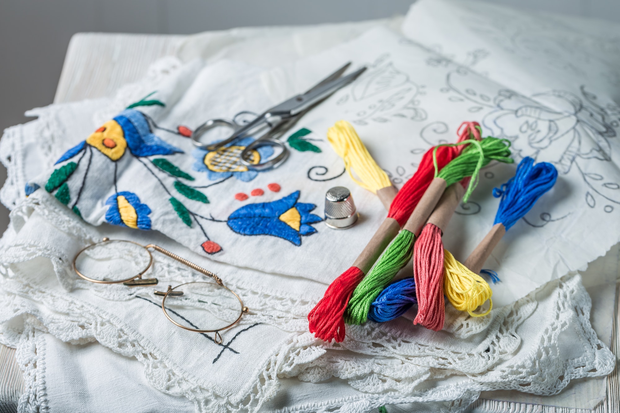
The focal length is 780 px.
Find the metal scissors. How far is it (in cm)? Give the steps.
Position in the image: (274, 121)
Edge pixels: (209, 150), (365, 69)
Apparent size = sqrt((365 - 209)^2 + (150 - 69)^2) = 176 px
Actual size: about 11.5 cm
Distance = focal length * actual size / apparent size = 780 * 11.5 / 176 = 51.0 cm
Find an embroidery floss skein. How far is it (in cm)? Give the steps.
Position in the image: (386, 232)
Edge pixels: (315, 335), (466, 123)
Apparent size = sqrt((466 - 315)^2 + (335 - 123)^2) = 260 px
Actual size: about 13.0 cm
Distance = focal length * actual size / apparent size = 780 * 13.0 / 260 = 39.0 cm
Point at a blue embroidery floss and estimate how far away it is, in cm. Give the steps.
Position in the image: (504, 220)
Edge pixels: (383, 320), (554, 168)
Apparent size = sqrt((554 - 383)^2 + (320 - 168)^2) = 229 px
Actual size: about 12.3 cm
Distance = focal length * actual size / apparent size = 780 * 12.3 / 229 = 41.9 cm
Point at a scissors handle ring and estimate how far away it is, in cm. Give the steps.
Position in the image: (269, 162)
Edge pixels: (239, 158), (288, 150)
Apparent size = sqrt((288 - 239)^2 + (158 - 150)^2) = 50 px
Actual size: about 3.0 cm
Distance = focal length * actual size / apparent size = 780 * 3.0 / 50 = 46.8 cm
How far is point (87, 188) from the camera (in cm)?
43.9
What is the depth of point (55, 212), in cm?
42.4
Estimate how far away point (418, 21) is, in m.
0.621
